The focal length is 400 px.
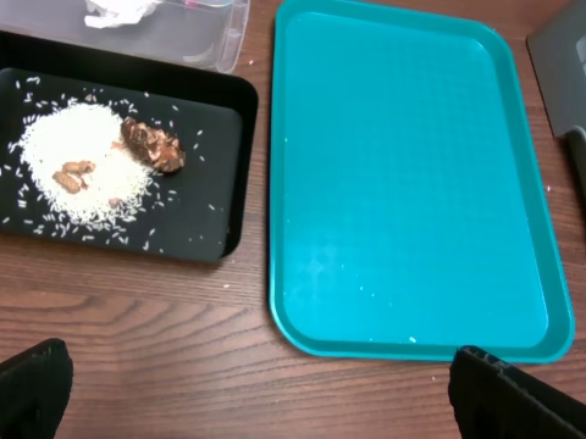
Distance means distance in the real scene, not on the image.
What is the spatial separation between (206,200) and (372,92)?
235 millimetres

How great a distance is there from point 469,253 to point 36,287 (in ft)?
1.343

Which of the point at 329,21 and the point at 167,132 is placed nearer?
the point at 167,132

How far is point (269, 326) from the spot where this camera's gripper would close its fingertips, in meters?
0.261

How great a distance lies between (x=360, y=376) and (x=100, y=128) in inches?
13.08

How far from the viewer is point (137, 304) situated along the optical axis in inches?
12.86

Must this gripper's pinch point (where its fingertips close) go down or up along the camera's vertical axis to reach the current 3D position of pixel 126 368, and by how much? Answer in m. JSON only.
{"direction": "down", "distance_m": 0.086}

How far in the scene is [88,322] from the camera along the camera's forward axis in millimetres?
312

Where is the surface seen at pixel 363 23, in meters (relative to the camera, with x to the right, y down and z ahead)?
(0.086, -0.244, 0.499)

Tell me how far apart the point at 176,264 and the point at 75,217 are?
3.85 inches

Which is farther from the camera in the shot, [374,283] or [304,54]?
[304,54]

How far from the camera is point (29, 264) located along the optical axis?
31.6 cm

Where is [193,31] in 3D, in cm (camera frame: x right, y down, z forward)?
(-10.9, -20.6, 42.4)

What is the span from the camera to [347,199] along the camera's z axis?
408 millimetres

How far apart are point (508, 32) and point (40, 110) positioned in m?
0.588

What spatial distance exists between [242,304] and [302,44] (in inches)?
12.11

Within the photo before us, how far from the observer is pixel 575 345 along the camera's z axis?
416 mm

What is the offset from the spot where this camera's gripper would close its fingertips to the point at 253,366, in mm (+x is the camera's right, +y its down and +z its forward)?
(-26, 90, 238)

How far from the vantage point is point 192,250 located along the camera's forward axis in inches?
13.82

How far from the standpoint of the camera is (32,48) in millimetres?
348

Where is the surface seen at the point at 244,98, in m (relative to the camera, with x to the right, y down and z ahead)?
(-0.048, -0.121, 0.393)

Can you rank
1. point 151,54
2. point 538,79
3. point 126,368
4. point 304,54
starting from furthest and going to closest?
point 538,79 → point 304,54 → point 151,54 → point 126,368

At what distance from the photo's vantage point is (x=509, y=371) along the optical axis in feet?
0.263

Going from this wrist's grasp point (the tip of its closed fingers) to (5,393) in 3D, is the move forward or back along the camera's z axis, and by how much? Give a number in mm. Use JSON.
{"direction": "back", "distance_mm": 27}

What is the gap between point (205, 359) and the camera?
1.068 ft

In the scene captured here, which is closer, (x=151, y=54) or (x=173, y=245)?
(x=173, y=245)

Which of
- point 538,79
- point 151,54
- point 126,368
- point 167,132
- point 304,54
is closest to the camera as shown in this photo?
point 126,368
